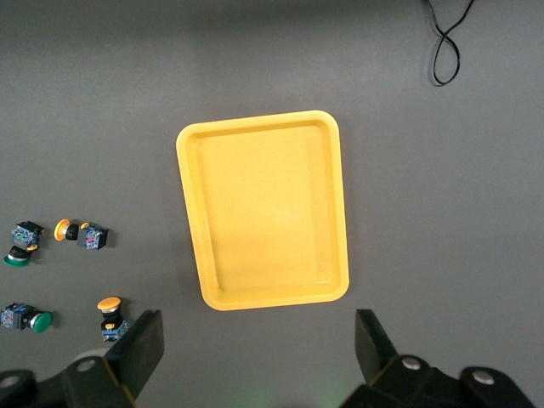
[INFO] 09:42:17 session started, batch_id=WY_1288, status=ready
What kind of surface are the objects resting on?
A plain grey surface

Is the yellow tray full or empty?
Empty

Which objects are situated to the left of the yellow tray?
Small devices with coloured round ends

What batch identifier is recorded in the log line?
WY_1288

From the camera, how far is the yellow tray located at (x=263, y=208)? Roughly is fine. Spell it out.
Fifty-eight centimetres.

